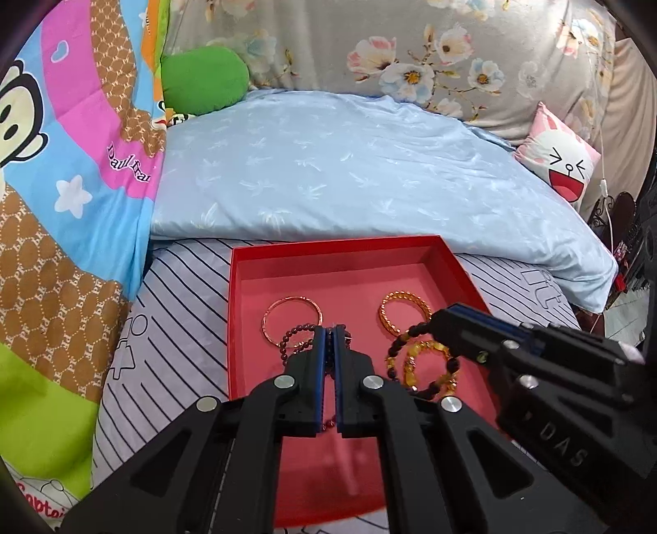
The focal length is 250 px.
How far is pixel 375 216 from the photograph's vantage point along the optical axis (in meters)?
0.32

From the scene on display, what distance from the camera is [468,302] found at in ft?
0.80

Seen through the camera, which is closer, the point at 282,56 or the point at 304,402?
the point at 304,402

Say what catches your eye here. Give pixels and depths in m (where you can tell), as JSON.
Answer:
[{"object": "red tray", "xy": [246, 288], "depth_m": 0.262}, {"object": "garnet bead bracelet", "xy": [294, 339]}]

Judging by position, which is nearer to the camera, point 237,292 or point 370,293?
point 237,292

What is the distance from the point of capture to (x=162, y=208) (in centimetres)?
28.6

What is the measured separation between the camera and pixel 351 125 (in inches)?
23.21

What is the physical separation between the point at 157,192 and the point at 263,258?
0.23 metres

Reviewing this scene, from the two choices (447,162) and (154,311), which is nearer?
(154,311)

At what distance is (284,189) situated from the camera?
1.102 feet

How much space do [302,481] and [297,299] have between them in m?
0.18

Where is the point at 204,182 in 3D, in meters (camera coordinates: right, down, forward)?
(-0.183, -0.126, 0.328)

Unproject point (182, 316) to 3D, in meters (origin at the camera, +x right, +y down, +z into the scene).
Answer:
(-0.153, 0.052, 0.230)

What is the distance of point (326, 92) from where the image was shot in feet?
2.57

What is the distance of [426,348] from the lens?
0.765 ft

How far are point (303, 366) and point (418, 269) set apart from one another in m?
0.25

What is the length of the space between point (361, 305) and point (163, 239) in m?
0.27

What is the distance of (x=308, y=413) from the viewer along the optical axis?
6.7cm
